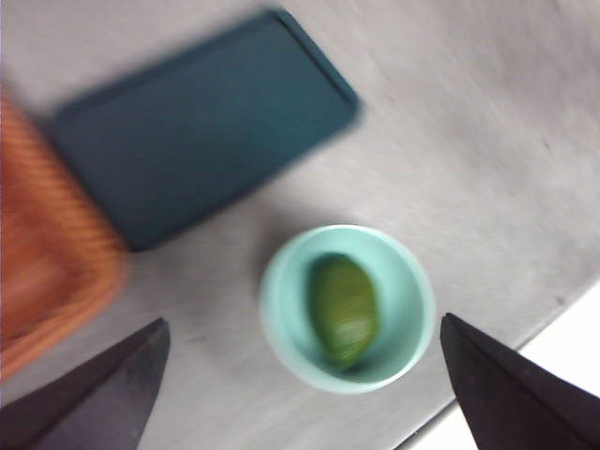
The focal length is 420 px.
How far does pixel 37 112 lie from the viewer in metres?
0.384

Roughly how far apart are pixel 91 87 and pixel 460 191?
361mm

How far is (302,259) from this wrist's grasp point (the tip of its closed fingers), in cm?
21.8

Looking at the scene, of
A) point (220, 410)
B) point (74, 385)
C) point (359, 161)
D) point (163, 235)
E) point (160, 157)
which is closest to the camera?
point (74, 385)

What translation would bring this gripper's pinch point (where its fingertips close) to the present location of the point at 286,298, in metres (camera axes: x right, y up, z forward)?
(-0.017, -0.029, 0.214)

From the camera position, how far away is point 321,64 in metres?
0.431

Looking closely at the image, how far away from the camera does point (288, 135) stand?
404 mm

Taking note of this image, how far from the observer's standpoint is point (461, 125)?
1.425 feet

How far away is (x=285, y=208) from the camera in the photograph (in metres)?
0.384

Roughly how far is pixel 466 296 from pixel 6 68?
0.469 meters

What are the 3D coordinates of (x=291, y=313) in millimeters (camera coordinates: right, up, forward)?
(-13, -70, 336)

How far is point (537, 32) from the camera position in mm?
487

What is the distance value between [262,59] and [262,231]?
181mm

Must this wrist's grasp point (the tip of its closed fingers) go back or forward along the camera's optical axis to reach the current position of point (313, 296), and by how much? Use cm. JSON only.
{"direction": "forward", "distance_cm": 21.0}

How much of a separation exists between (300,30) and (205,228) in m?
0.232

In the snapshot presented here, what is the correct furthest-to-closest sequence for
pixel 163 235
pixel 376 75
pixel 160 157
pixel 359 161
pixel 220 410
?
pixel 376 75 → pixel 359 161 → pixel 160 157 → pixel 163 235 → pixel 220 410

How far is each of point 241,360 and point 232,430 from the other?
0.164ft

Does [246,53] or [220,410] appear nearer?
[220,410]

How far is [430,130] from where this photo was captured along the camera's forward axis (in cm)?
42.8

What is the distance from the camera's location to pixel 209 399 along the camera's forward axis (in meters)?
0.325

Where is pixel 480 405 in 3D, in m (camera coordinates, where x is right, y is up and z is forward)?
(0.040, -0.042, 0.099)

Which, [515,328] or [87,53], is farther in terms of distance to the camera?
[87,53]

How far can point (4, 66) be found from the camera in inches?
15.58

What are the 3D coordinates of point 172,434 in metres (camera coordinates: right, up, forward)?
(-0.099, -0.154, 0.315)

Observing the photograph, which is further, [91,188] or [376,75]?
[376,75]

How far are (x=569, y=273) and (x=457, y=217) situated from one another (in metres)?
0.112

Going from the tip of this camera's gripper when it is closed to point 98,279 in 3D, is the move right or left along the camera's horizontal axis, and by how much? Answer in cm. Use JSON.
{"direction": "left", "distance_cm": 14.3}
